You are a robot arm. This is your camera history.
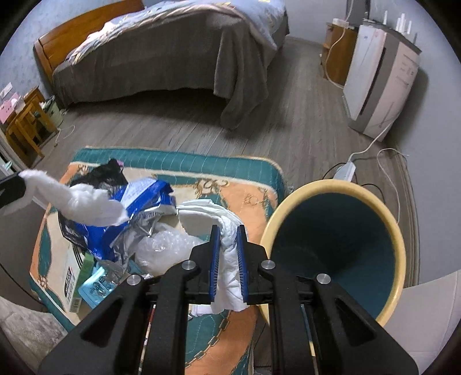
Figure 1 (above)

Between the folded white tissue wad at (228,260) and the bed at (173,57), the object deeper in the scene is the bed.
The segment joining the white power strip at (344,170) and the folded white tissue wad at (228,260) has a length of 0.566 m.
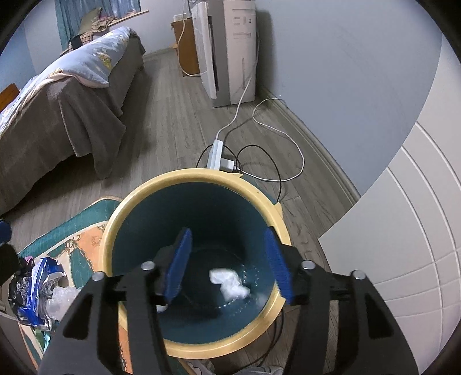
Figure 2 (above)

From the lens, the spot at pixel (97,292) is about 0.051 m away.
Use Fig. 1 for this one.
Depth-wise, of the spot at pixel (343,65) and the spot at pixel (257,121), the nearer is the spot at pixel (257,121).
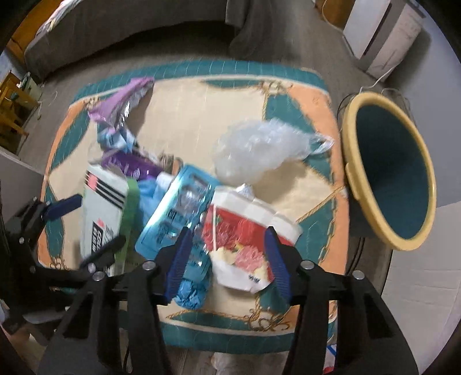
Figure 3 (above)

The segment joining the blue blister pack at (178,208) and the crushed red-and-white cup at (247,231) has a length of 0.062 m.
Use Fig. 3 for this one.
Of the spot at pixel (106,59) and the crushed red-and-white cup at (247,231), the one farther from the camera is the spot at pixel (106,59).
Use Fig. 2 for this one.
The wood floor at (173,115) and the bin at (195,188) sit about 0.729 m from each other.
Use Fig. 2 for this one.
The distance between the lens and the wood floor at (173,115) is 0.844 m.
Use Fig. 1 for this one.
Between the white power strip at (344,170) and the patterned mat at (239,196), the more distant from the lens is the white power strip.
